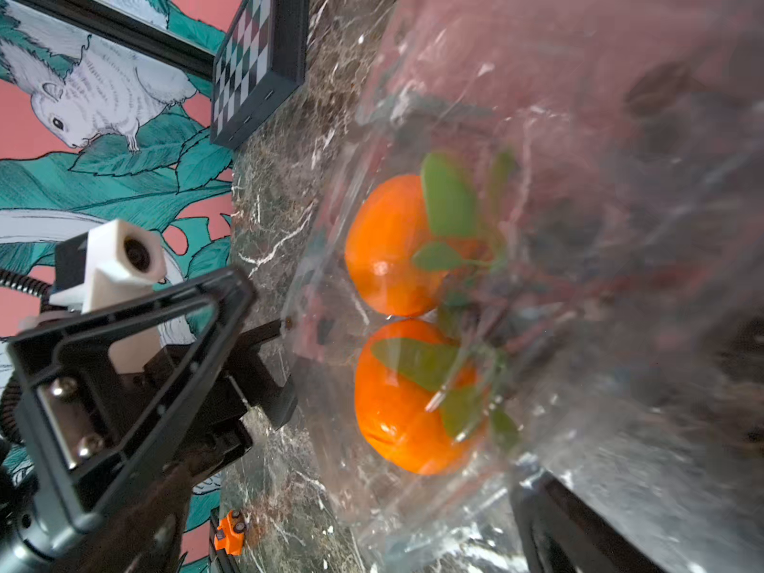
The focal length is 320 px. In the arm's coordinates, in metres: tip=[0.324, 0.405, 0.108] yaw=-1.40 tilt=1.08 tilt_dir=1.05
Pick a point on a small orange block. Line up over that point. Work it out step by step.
Small orange block: pixel (229, 533)
Where the gripper would land: (516, 431)
Error right in the picture ≈ -0.372 m
Error up in the picture ≈ -0.191 m
Picture right, in the arm's axes = (cos(yaw), sin(yaw)) = (cos(-1.40), sin(-1.40)) = (0.170, -0.985)
Picture up, in the arm's axes = (-sin(yaw), cos(yaw)) = (0.985, 0.170)
Move = error right * picture right + error up * picture up = -0.372 * (0.170, -0.985) + (-0.191) * (0.985, 0.170) = (-0.251, 0.334) m
New position = tip + move = (0.324, 0.405) + (-0.251, 0.334) = (0.073, 0.739) m
Length of the move = sqrt((-0.251)^2 + 0.334^2) = 0.418 m
Lined up before moving (within 0.02 m)? 0.418 >= 0.02, so no
